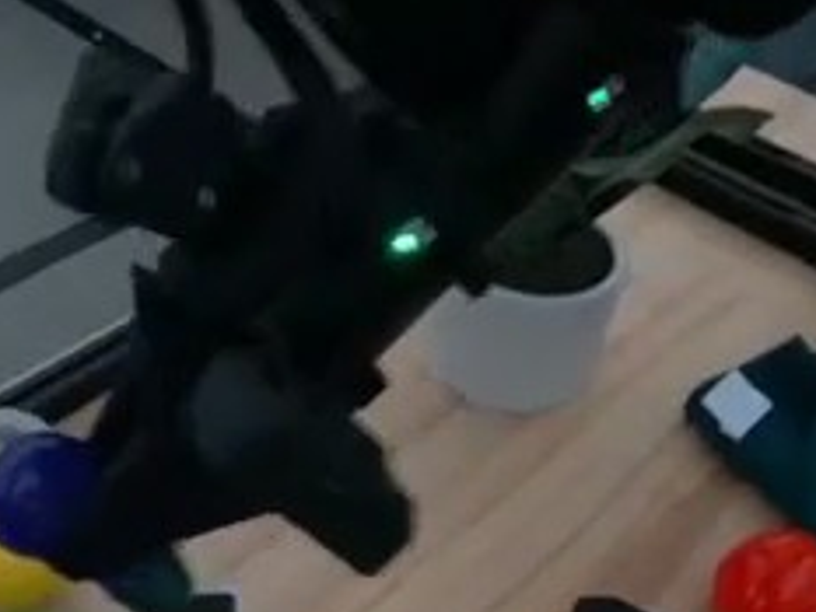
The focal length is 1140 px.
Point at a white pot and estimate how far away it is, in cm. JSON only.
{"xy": [520, 344], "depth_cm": 57.2}
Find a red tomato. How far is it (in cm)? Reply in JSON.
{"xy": [775, 592], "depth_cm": 48.7}
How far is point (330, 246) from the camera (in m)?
0.290
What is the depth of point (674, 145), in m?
0.495
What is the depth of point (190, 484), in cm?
31.5
